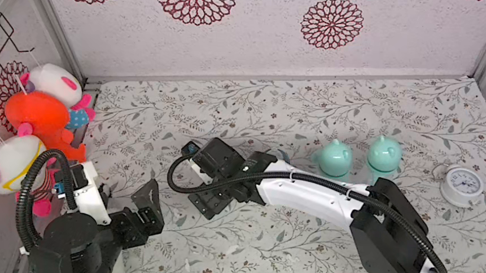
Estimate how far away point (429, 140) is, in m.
1.11
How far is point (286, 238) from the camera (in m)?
0.93
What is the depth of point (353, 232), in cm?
55.5
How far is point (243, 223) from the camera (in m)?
0.95
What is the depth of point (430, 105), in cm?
117.9
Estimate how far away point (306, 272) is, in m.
0.88
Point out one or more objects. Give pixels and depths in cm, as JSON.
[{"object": "white pink plush", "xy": [57, 81], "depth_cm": 95.5}]
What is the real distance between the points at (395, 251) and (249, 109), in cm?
68.1
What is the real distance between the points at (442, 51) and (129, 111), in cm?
91.0
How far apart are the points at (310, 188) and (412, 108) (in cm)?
67.2
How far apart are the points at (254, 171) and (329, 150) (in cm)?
23.2
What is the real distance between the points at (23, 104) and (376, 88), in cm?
90.8
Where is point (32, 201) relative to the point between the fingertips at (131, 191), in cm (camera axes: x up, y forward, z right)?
1.2, -14.1, -8.4
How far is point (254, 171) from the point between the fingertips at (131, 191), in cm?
20.2
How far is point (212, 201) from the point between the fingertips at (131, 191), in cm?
20.3
